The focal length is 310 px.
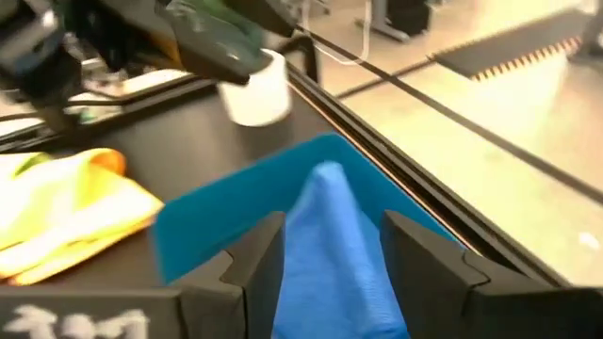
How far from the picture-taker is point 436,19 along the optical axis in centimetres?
272.6

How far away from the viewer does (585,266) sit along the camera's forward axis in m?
1.11

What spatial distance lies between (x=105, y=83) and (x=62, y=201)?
32.5 cm

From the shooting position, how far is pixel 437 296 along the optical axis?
0.07 m

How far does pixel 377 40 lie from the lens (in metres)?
2.58

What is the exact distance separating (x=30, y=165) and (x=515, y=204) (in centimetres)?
159.7

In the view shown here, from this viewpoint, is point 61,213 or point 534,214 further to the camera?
point 534,214

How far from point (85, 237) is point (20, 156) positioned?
8.50 inches

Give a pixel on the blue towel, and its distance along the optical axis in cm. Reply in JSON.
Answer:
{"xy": [330, 246], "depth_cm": 25.9}

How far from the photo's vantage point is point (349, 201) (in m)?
0.26

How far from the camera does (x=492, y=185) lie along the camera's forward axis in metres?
1.41

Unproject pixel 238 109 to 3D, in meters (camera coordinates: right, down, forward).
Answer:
(-0.090, -0.087, 0.431)

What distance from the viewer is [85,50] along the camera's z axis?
6.37 inches

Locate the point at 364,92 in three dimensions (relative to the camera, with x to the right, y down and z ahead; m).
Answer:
(0.413, -0.528, 2.059)

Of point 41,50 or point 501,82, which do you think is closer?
point 41,50

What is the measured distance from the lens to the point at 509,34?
7.751 ft

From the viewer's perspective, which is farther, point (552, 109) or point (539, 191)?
point (552, 109)

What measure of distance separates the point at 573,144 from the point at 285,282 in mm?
1890
